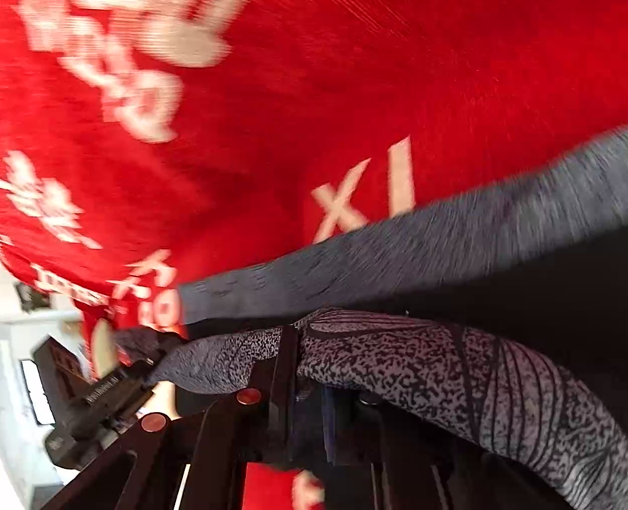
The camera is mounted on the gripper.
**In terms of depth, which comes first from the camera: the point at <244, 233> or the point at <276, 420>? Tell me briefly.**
It's the point at <276, 420>.

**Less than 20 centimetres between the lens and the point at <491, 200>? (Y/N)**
Y

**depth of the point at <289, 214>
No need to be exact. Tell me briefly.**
Depth: 26 centimetres.

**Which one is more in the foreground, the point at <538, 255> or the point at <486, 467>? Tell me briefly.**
The point at <486, 467> is nearer.

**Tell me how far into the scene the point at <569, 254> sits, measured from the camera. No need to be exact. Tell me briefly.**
9 centimetres from the camera.

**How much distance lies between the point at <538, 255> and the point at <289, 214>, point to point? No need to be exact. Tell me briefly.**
Estimated: 19 centimetres.

